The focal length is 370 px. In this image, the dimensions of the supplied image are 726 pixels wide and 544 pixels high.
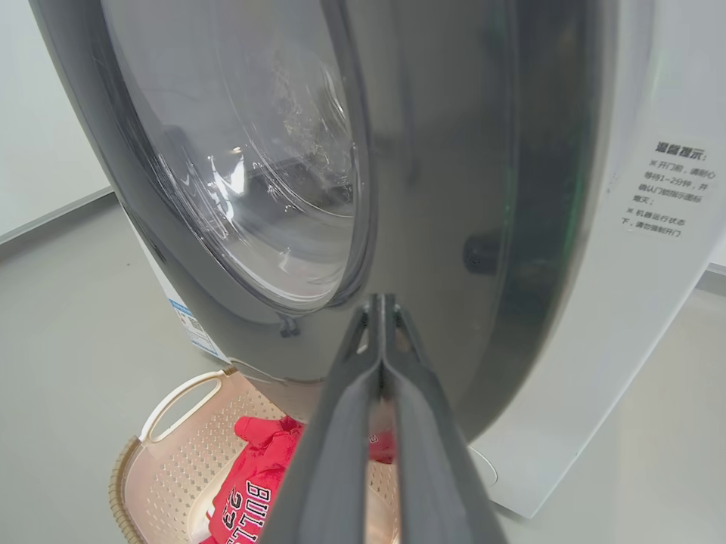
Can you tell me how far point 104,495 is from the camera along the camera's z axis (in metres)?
0.445

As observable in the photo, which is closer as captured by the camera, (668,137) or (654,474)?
(668,137)

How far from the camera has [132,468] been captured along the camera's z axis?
33.6cm

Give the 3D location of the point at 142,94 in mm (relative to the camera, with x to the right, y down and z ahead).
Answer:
(-194, -156, 335)

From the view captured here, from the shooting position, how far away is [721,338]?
0.602 m

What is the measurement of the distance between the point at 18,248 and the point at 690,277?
1.329 metres

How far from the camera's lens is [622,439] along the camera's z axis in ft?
1.548

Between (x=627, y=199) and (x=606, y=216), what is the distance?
0.039ft

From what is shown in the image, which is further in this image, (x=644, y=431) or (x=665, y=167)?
(x=644, y=431)

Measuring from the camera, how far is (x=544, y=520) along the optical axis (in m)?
0.397

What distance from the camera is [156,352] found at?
0.642 m

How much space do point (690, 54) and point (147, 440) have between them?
47.6 centimetres

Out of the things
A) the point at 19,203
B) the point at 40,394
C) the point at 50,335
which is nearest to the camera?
the point at 40,394

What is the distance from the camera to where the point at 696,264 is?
6.89 inches

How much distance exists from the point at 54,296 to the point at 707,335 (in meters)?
1.277

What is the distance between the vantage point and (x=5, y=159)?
805 millimetres

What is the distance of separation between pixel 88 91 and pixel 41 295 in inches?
27.04

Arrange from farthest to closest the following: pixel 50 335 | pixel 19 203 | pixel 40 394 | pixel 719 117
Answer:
1. pixel 19 203
2. pixel 50 335
3. pixel 40 394
4. pixel 719 117

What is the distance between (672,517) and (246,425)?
0.497 meters

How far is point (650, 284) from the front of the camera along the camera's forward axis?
7.52 inches

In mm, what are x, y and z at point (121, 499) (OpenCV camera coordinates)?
(-218, 204, 313)

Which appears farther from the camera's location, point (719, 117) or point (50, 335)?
point (50, 335)

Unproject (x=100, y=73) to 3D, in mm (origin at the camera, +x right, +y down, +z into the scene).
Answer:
(-226, -171, 325)
